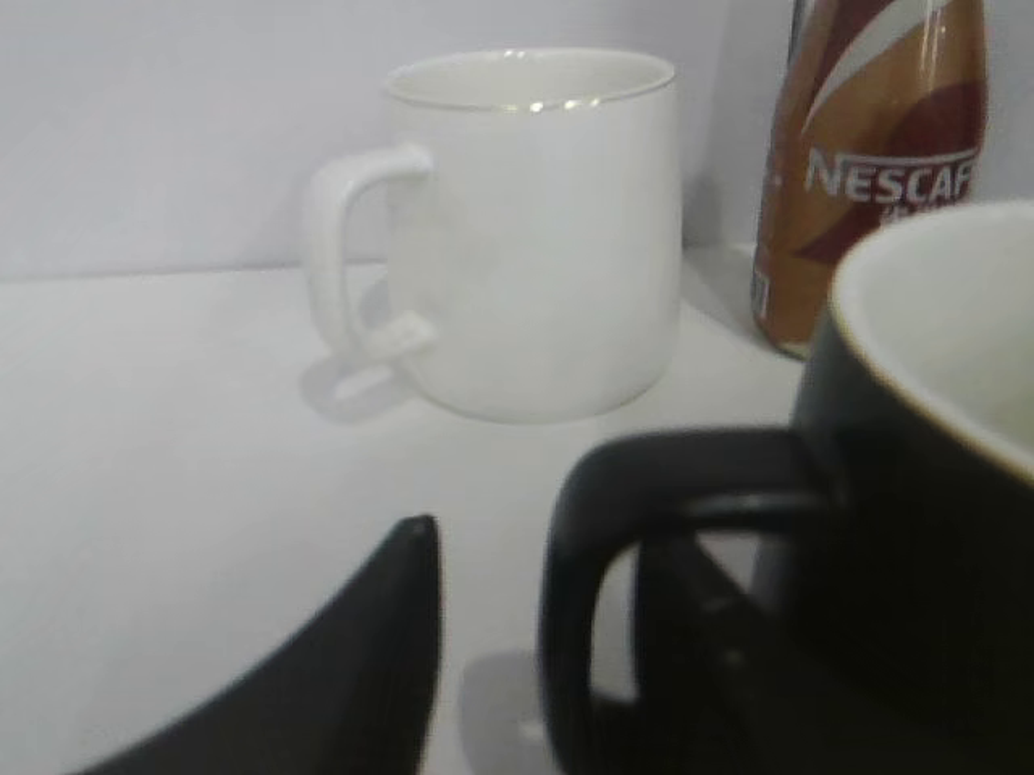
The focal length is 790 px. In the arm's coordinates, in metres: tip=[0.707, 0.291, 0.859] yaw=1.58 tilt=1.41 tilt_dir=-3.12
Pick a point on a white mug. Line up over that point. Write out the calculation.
White mug: pixel (525, 226)
Where the gripper would land: (532, 735)
Offset right in the picture ≈ -0.001 m
Offset up in the picture ≈ 0.102 m
Picture right, in the arm's axes = (cos(yaw), sin(yaw)) = (cos(1.58), sin(1.58)) = (-0.009, 1.000)
Picture up, in the arm's axes = (-sin(yaw), cos(yaw)) = (-1.000, -0.009)
Move = offset right · picture right + offset up · picture up = -0.001 · (-0.009, 1.000) + 0.102 · (-1.000, -0.009) = (-0.102, -0.002) m
Goal = tip + move = (0.707, 0.291) + (-0.102, -0.002) = (0.605, 0.289) m
Distance to move = √((-0.102)² + (-0.002)²) = 0.102 m
Lined up before the move (within 0.02 m)? 0.102 ≥ 0.02, so no
